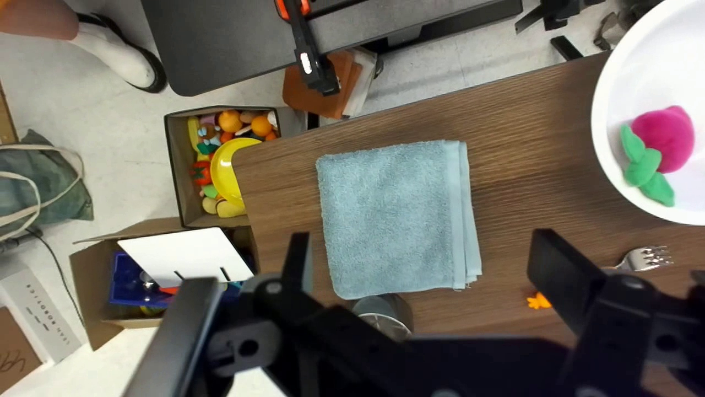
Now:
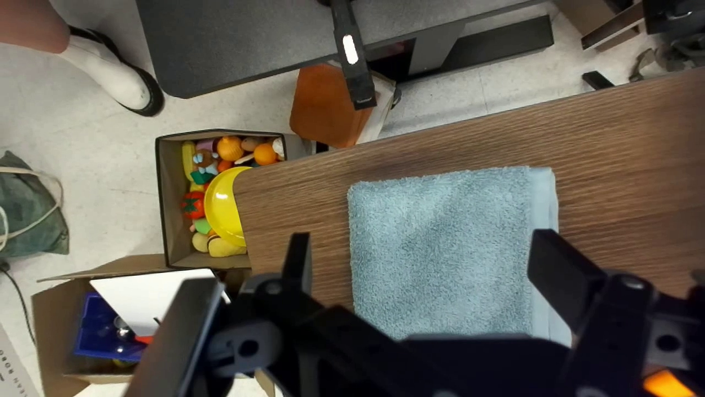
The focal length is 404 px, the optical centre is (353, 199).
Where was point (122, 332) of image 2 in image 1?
[148, 284]
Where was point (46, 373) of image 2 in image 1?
[88, 320]
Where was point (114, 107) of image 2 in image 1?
[123, 86]
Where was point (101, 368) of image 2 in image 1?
[132, 315]
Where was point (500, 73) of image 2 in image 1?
[476, 40]
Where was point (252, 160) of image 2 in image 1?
[250, 131]
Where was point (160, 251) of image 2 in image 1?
[175, 214]
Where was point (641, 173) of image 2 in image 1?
[531, 141]
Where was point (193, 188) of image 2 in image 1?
[199, 158]
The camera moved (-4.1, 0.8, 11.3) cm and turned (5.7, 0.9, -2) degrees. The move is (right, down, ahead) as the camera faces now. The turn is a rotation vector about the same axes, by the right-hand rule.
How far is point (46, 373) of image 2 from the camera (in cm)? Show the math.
Match in image 1: (88, 320)
Lens distortion: small
Without the rotation = (88, 320) rotated by (-5.7, -0.9, 2) degrees = (64, 357)
Disparity in x = 64 - 46 = 18 px
Pixels from centre = 64 - 353 = -289 px
Depth = (focal length * move right - pixels from centre * move ahead) / disparity = (404 * (-4.1) - (-289) * 11.3) / 18 = (-1656.4 - (-3265.7)) / 18 = 1609.3 / 18 = 89.4 cm
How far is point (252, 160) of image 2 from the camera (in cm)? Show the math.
Match in image 1: (250, 131)
Lens distortion: small
Without the rotation = (250, 131) rotated by (-5.7, -0.9, 2) degrees = (246, 168)
Disparity in y = 168 - 160 = 8 px, too small to triangulate
Depth: about 92.6 cm
